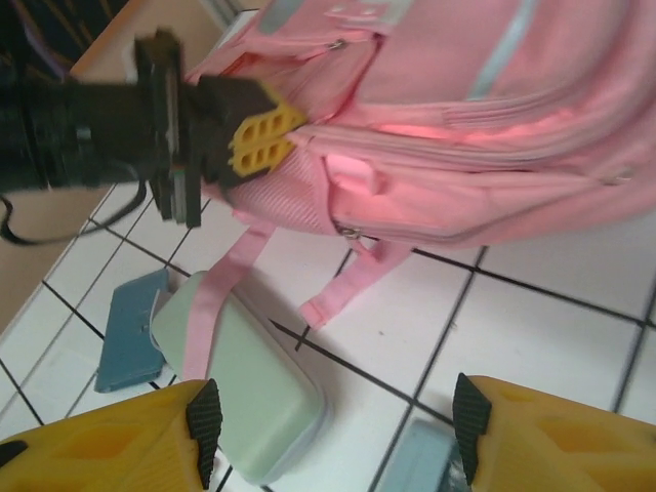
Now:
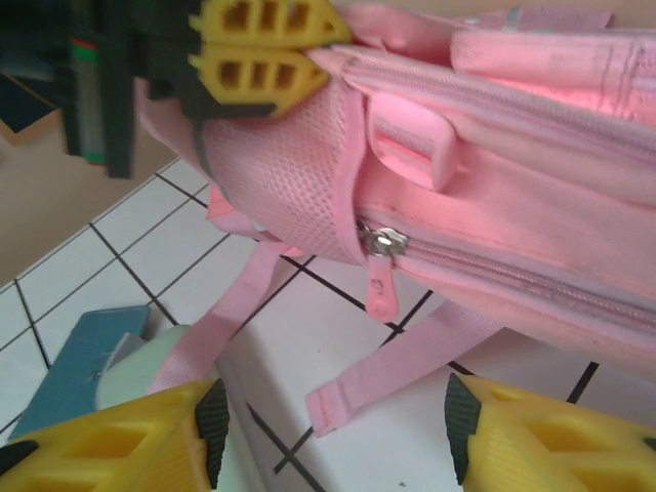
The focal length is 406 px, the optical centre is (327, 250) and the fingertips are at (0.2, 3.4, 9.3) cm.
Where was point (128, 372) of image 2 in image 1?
[168, 315]
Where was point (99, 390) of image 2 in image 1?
[152, 336]
